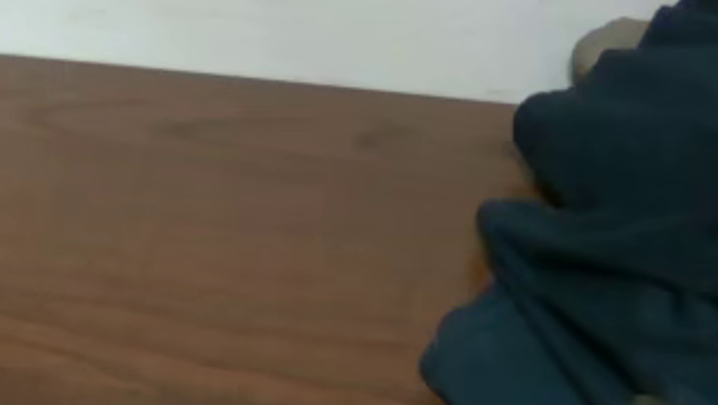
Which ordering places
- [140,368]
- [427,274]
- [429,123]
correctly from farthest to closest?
[429,123] > [427,274] > [140,368]

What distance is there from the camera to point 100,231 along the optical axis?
41.0 centimetres

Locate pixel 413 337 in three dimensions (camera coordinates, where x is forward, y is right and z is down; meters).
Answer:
(0.374, 0.024, 0.064)

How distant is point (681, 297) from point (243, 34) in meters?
0.38

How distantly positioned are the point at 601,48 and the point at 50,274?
41.3 cm

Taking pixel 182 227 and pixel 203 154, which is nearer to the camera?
pixel 182 227

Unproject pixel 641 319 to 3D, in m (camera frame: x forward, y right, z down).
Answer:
(0.333, 0.112, 0.047)

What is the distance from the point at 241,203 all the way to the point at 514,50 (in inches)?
10.34

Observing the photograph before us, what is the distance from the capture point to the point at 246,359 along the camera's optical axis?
0.34m

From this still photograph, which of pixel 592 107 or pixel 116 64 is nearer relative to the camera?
pixel 592 107

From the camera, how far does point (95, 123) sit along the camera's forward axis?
517 millimetres

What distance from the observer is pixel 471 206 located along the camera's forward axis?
484mm

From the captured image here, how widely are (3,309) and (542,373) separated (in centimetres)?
24.9

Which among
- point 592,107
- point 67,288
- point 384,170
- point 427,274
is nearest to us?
point 67,288

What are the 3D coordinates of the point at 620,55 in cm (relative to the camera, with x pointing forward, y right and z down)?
(51.2, 16.1, -9.3)

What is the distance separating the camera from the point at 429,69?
0.61m

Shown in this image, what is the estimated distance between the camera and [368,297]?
1.290 feet

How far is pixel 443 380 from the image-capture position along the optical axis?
0.34m

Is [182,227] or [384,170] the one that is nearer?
[182,227]

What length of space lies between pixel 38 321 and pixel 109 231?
0.258ft

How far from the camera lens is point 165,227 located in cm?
42.2

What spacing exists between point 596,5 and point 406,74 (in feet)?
0.47

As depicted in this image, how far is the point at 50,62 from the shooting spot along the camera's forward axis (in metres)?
0.59
